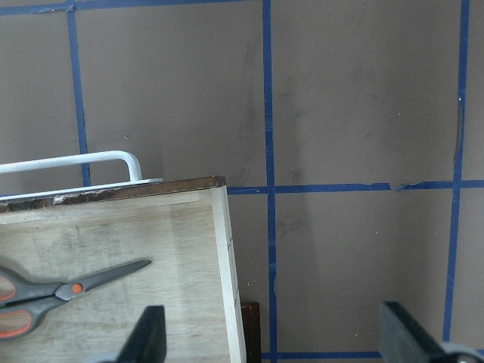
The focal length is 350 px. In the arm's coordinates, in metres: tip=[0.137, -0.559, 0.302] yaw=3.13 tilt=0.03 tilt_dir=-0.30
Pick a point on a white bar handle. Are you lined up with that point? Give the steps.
White bar handle: pixel (104, 155)
Going straight down, the gripper lands at: (262, 204)
Offset right in the image ≈ -0.144 m
Offset up in the image ≈ 0.069 m
Image right, in the arm's axes = (cos(yaw), sin(yaw)) = (cos(3.13), sin(3.13)) = (-1.000, 0.012)
Image up, in the arm's axes = (-sin(yaw), cos(yaw)) = (-0.012, -1.000)
Move = offset right * image right + offset up * image up = -0.144 * (-1.000, 0.012) + 0.069 * (-0.012, -1.000) = (0.143, -0.071) m
Goal = tip + move = (0.137, -0.559) + (0.143, -0.071) = (0.280, -0.630) m
Distance to move = sqrt(0.143^2 + (-0.071)^2) = 0.160 m
Lined up (within 0.02 m)? 0.160 >= 0.02, so no
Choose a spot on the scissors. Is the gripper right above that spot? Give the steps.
Scissors: pixel (26, 300)
Going straight down, the gripper lands at: (262, 204)
Offset right in the image ≈ -0.245 m
Offset up in the image ≈ -0.077 m
Image right, in the arm's axes = (cos(yaw), sin(yaw)) = (cos(3.13), sin(3.13)) = (-1.000, 0.012)
Image up, in the arm's axes = (-sin(yaw), cos(yaw)) = (-0.012, -1.000)
Move = offset right * image right + offset up * image up = -0.245 * (-1.000, 0.012) + (-0.077) * (-0.012, -1.000) = (0.246, 0.074) m
Goal = tip + move = (0.137, -0.559) + (0.246, 0.074) = (0.383, -0.485) m
Distance to move = sqrt(0.246^2 + 0.074^2) = 0.257 m
Lined up (within 0.02 m)? 0.257 >= 0.02, so no
